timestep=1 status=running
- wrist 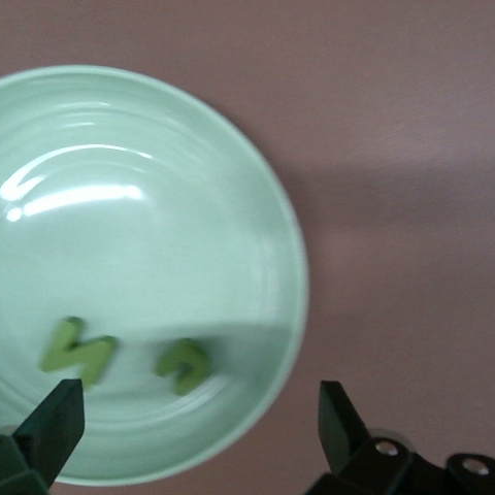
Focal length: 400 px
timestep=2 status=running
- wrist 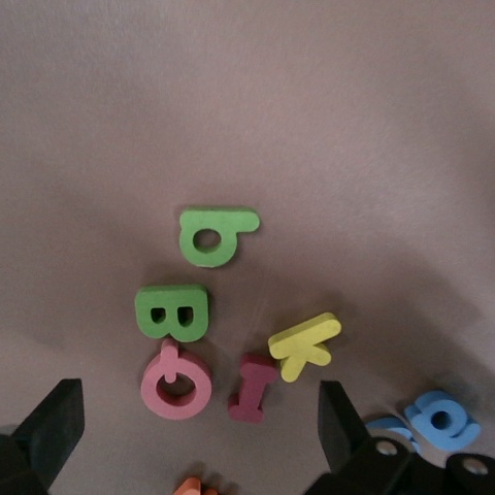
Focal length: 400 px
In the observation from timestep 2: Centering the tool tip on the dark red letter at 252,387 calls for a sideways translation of 0.022 m to the right.
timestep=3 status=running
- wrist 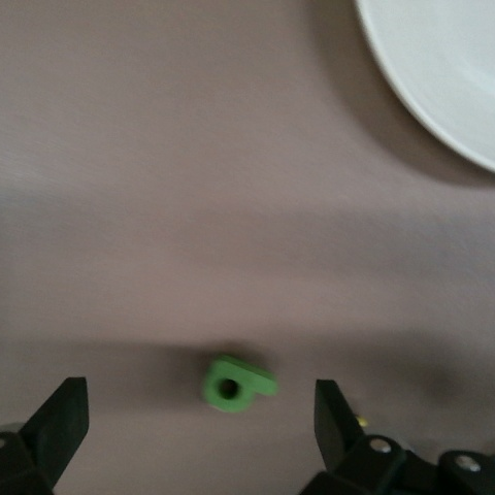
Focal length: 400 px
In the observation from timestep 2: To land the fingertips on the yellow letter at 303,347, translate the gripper 0.045 m to the right, 0.018 m up and 0.017 m forward.
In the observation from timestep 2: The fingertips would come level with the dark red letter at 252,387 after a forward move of 0.020 m.
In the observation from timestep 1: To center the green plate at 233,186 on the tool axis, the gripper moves 0.014 m to the right and 0.091 m up.
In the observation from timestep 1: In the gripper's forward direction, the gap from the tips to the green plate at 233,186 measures 0.035 m.
